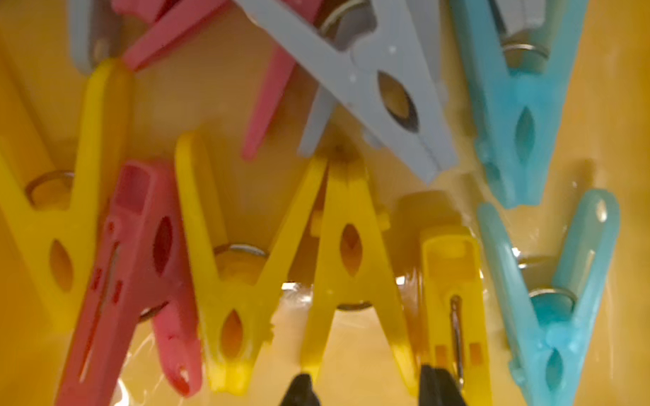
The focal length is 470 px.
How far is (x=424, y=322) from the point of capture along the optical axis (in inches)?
4.25

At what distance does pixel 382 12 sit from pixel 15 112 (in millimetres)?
79

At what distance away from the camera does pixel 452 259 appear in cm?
10.4

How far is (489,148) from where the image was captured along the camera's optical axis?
0.316 feet

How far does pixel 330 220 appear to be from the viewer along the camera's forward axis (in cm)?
10.0

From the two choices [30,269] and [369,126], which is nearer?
[369,126]

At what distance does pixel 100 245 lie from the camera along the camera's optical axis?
101 millimetres

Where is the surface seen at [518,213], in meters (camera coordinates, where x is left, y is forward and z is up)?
(-0.046, 0.112, -0.002)

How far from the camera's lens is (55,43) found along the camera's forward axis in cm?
9.7

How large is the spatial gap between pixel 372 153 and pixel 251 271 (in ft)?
0.119

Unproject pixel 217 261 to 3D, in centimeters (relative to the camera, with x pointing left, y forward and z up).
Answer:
(2.3, 10.7, -1.1)

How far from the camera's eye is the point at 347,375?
0.131m

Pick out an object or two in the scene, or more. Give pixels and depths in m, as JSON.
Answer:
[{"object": "yellow clothespin", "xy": [351, 275], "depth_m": 0.104}]

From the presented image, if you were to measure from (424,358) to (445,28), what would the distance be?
67 mm

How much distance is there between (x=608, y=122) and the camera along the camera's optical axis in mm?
103

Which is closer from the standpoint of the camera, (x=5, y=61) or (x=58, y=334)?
(x=5, y=61)

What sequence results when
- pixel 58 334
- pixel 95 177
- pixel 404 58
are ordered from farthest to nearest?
pixel 58 334 → pixel 95 177 → pixel 404 58

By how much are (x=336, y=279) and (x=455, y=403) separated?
0.105 feet
